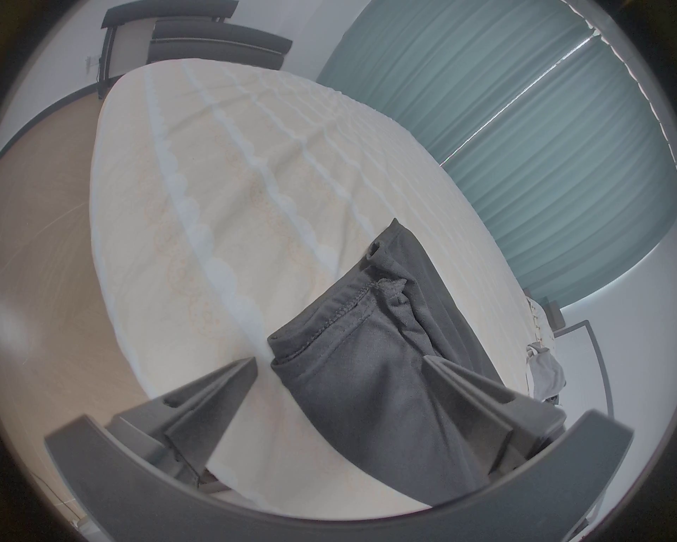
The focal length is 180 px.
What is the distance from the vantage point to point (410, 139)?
2.671 feet

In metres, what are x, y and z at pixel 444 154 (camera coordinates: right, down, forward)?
(0.873, -0.953, 1.211)

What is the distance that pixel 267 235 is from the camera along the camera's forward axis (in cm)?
12.8

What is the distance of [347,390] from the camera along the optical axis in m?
0.105

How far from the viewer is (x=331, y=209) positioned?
178mm

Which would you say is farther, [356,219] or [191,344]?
[356,219]

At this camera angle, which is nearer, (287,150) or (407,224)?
(287,150)

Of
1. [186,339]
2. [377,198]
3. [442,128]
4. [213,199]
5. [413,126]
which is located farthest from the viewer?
[413,126]

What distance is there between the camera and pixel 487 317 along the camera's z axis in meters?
0.298

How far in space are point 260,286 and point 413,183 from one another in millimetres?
403

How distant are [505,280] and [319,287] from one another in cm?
83.7

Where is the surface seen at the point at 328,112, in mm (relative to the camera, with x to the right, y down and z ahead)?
(-21, -364, 339)

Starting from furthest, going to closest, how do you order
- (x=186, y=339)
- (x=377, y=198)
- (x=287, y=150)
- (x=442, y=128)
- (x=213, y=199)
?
(x=442, y=128), (x=377, y=198), (x=287, y=150), (x=213, y=199), (x=186, y=339)

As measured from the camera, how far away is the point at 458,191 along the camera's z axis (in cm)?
84.9

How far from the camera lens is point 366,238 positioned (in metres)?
0.187

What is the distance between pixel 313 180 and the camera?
0.608ft

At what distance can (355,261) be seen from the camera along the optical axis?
163 millimetres

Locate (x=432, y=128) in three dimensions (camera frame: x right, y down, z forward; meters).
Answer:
(0.778, -1.169, 1.163)

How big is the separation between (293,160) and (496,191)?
165.6 centimetres

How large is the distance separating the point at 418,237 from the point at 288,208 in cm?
19.4

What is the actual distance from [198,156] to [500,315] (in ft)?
2.086

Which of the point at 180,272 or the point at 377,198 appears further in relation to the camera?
the point at 377,198

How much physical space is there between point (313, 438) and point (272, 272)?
0.108 metres
